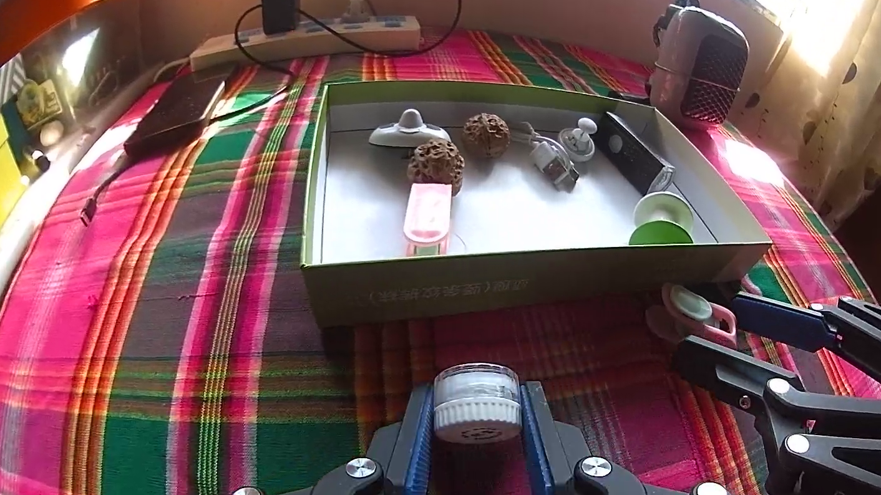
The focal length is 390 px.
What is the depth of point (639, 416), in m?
0.139
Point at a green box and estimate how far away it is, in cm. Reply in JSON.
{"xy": [355, 194], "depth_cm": 18.4}
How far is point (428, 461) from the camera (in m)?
0.100
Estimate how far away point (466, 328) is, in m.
0.150
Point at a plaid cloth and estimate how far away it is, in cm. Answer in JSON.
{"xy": [158, 368], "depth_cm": 11.4}
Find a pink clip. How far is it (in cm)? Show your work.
Pixel: (428, 211)
Edge pixels: (405, 218), (449, 221)
Apparent span = sqrt((449 - 405)^2 + (221 - 218)^2) = 44 px
Real span ≈ 1.8 cm
Depth = focal length * real span / apparent span = 390 * 1.8 / 44 = 16.0 cm
